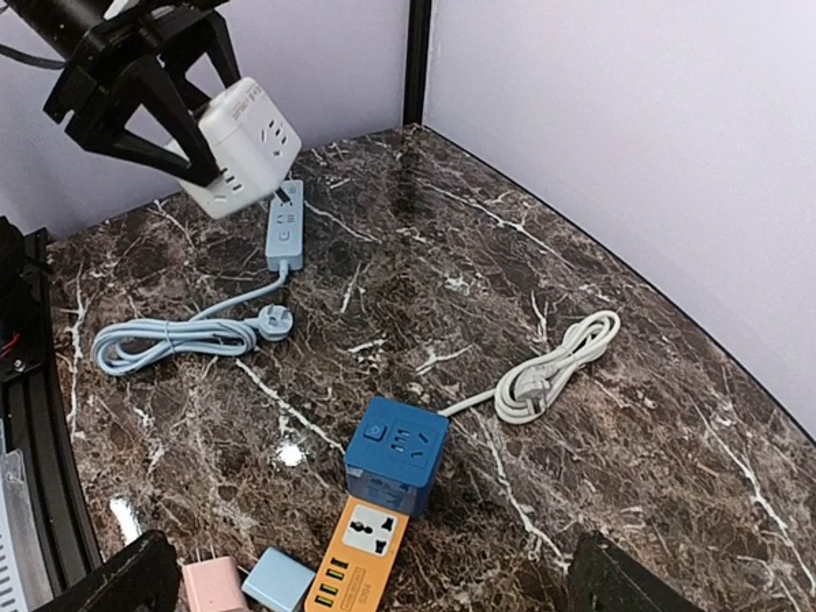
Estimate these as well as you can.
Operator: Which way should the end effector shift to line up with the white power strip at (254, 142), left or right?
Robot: left
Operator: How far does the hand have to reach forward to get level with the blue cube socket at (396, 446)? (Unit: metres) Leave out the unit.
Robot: 0.182
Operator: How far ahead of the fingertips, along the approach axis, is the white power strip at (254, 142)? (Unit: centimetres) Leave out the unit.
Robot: 18.7
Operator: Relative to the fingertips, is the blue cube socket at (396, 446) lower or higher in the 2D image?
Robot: Higher.
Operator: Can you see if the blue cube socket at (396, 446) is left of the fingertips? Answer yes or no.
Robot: No.
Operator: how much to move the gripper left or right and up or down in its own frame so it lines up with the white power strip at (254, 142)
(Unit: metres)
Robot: left: 0.064 / up: 0.077
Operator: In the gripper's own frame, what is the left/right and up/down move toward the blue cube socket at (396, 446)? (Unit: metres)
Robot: right: 0.014 / down: 0.117
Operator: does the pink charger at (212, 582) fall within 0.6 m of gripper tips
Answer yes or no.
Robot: Yes.
